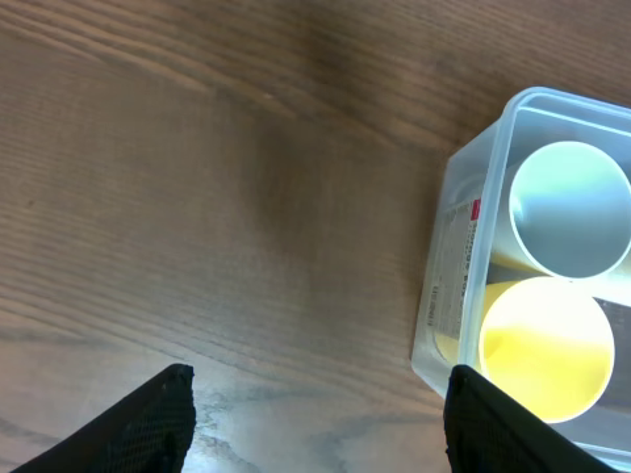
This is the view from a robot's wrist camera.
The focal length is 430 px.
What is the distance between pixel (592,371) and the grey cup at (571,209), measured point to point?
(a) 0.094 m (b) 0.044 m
(a)
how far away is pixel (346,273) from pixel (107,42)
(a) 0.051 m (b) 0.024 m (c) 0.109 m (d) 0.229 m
(d)
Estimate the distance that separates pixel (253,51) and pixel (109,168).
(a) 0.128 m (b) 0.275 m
(a)
